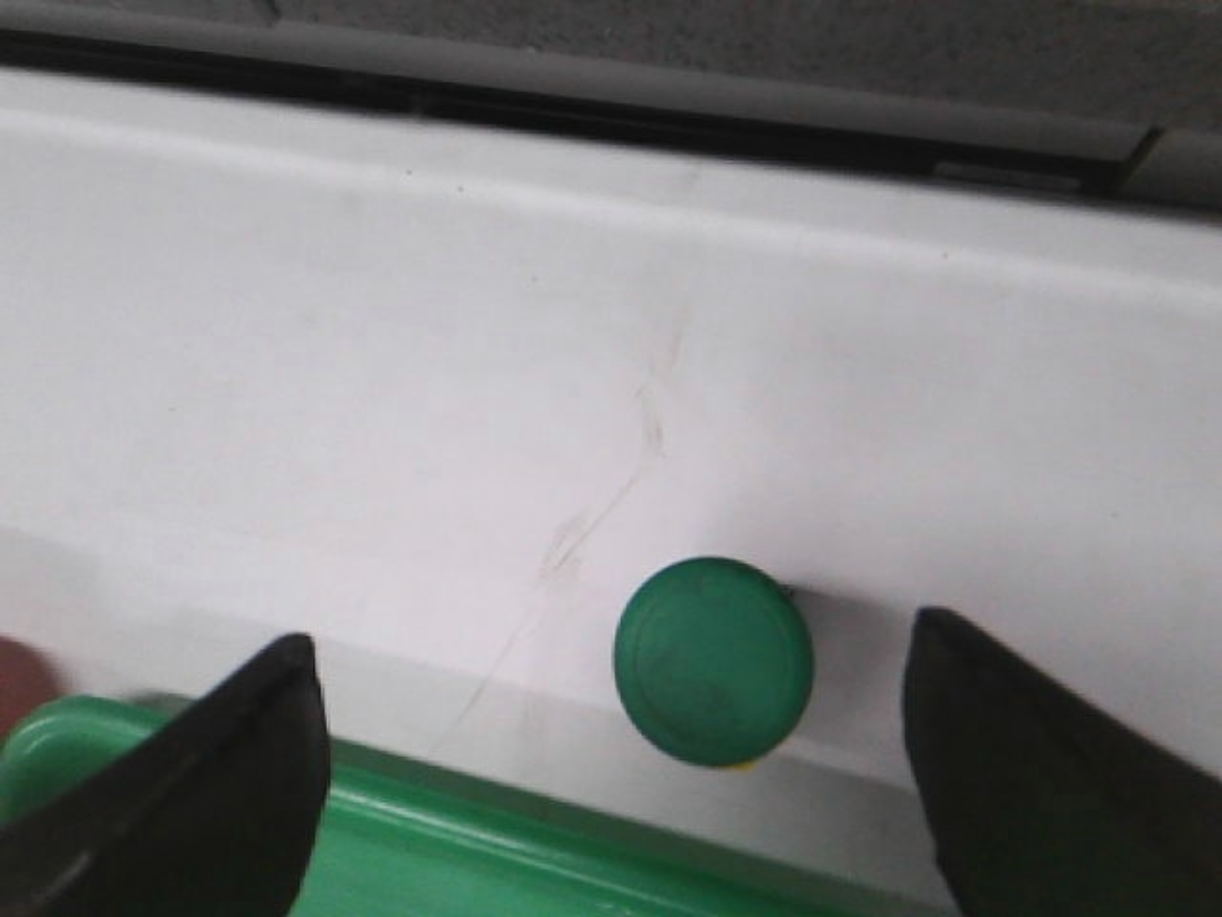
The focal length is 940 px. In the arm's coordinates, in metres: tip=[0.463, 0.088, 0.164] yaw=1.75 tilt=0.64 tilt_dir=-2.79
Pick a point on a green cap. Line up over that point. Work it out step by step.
Green cap: pixel (716, 660)
Going straight down, the gripper lands at: (670, 694)
Gap right in the picture ~ 0.008 m
Gap up in the picture ~ 0.006 m
Picture right, in the arm's axes = (cos(yaw), sin(yaw)) = (cos(1.75), sin(1.75)) = (-0.178, 0.984)
Picture up, in the arm's axes = (-sin(yaw), cos(yaw)) = (-0.984, -0.178)
Move = gap right * picture right + gap up * picture up = 0.008 * (-0.178, 0.984) + 0.006 * (-0.984, -0.178) = (-0.007, 0.007) m
Target = tip + move = (0.463, 0.088) + (-0.007, 0.007) = (0.456, 0.095) m
Distance to move = sqrt((-0.007)**2 + 0.007**2) = 0.010 m
Lined up before the move (within 0.02 m)? 0.010 < 0.02, so yes
